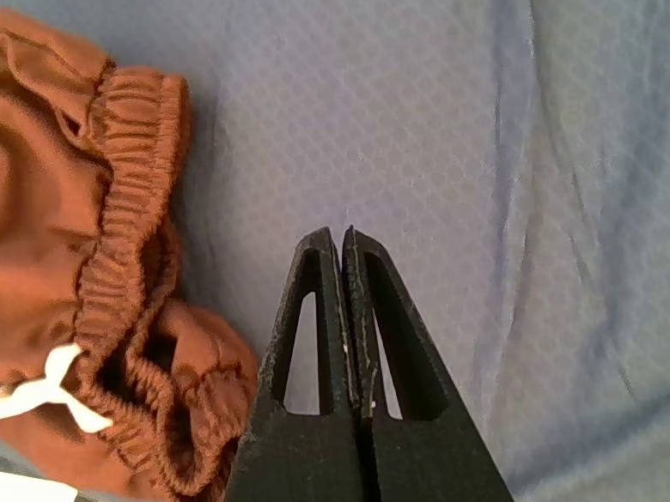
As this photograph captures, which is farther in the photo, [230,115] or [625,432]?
[230,115]

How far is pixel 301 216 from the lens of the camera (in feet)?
0.840

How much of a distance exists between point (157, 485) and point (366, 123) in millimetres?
179

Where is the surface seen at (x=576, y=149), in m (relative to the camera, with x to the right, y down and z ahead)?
(0.089, -0.037, 0.211)

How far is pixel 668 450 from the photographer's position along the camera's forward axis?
0.197 m

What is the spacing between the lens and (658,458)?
0.199 metres

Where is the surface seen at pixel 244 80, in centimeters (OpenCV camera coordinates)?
(-4.4, -8.3, 26.4)

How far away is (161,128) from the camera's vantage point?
24.8 centimetres

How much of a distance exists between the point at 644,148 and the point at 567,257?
0.046 m

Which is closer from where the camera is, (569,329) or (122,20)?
(569,329)

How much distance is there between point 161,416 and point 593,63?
0.709ft

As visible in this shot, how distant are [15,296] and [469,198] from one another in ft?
0.696

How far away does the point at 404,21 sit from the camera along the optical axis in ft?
0.772

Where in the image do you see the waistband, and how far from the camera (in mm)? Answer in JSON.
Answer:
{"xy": [124, 211], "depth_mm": 248}

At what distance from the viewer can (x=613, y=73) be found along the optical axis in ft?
0.675

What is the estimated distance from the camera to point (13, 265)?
0.249 m

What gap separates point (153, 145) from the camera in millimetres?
248
